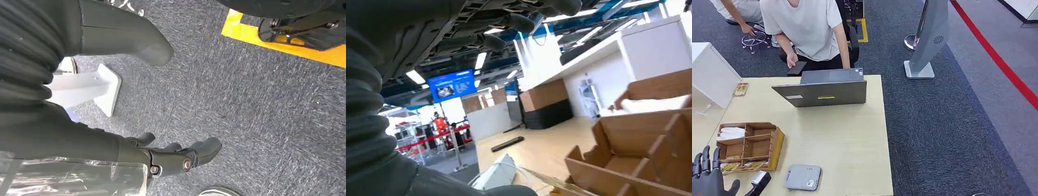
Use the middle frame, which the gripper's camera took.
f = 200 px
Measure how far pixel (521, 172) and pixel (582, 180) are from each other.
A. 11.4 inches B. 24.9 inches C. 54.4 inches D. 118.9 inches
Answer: A.
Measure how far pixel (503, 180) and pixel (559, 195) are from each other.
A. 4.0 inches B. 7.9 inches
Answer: B.
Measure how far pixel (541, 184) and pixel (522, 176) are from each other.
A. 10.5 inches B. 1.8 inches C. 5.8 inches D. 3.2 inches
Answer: D.
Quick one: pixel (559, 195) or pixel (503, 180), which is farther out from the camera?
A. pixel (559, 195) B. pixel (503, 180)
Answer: B.
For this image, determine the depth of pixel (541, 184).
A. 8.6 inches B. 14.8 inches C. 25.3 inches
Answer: B.
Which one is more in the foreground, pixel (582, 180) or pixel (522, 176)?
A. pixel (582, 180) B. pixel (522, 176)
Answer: A.
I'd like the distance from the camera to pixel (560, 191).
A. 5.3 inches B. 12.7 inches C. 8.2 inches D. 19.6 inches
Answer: C.
